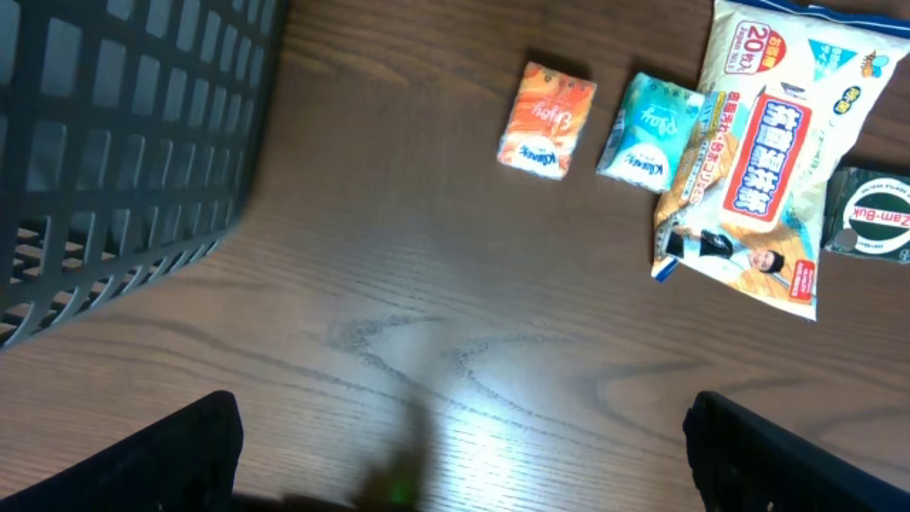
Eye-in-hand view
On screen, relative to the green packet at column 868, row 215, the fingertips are lower.
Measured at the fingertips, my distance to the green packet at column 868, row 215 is 39.3 centimeters.
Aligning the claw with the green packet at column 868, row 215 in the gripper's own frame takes 30.2 centimeters right and 4.9 centimeters down.
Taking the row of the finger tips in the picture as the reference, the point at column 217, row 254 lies above it.
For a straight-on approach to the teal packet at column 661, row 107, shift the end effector 14.4 centimeters right and 2.4 centimeters up.
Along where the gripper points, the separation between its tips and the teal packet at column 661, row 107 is 26.9 centimeters.
